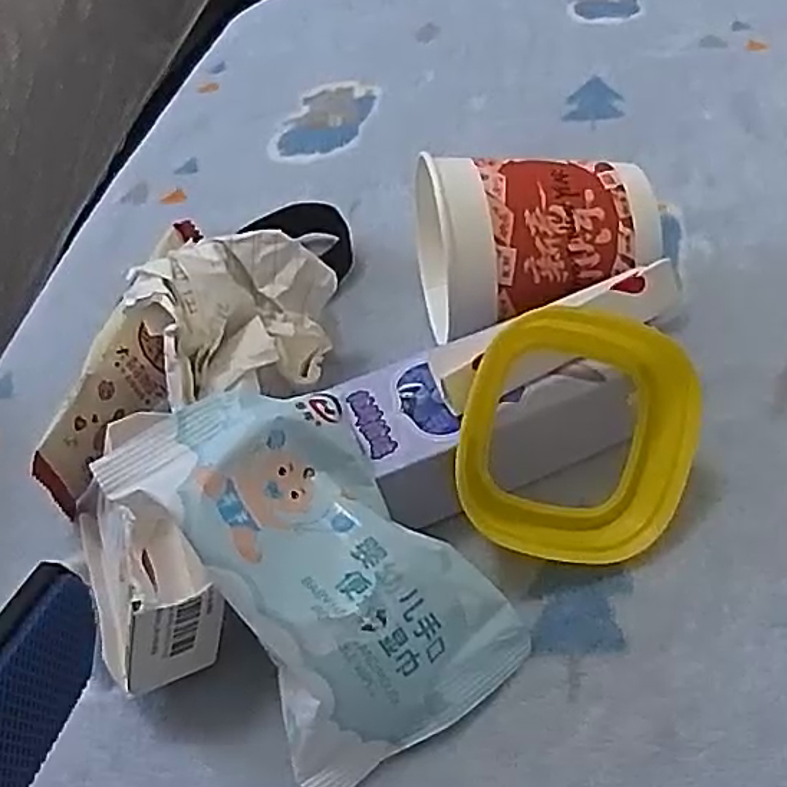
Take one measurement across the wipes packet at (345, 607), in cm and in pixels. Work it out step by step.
Physical size ≈ 10.9 cm
Opposite edges: (203, 399), (433, 734)
Size in pixels = √((433 − 203)² + (734 − 399)²) = 406 px
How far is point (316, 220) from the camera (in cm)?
39.1
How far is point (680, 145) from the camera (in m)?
0.425
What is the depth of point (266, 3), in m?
0.648
